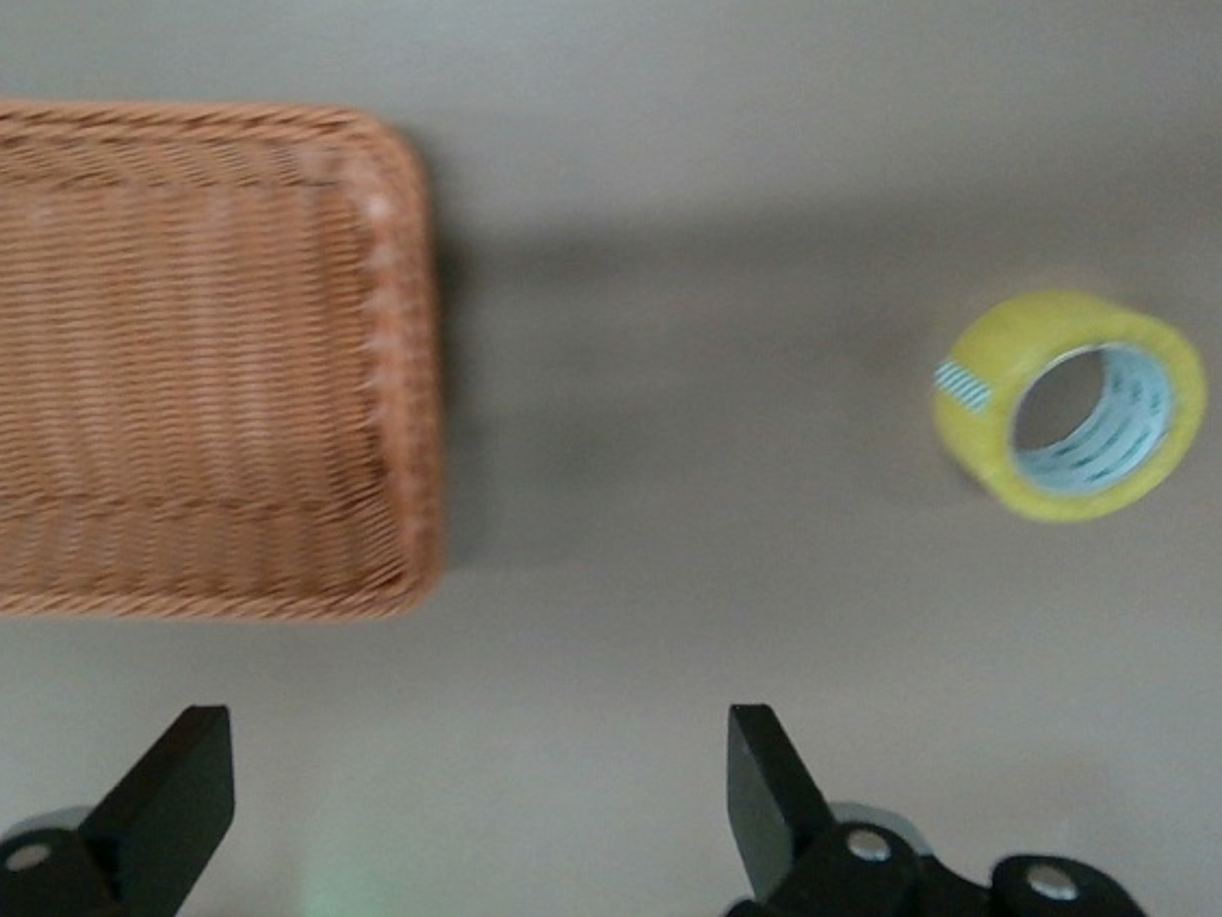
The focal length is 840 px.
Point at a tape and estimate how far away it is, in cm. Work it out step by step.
Pixel: (1132, 441)
Endpoints: (986, 314), (1156, 484)
Apparent span = sqrt((1156 - 986)**2 + (484 - 314)**2) = 240 px
Real span ~ 12.0 cm
Depth = focal length * real span / apparent span = 840 * 12.0 / 240 = 42.0 cm
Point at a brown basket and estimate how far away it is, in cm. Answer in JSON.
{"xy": [135, 386], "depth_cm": 43.3}
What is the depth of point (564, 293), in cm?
41.5
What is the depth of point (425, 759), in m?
0.52
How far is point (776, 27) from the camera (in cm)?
37.3
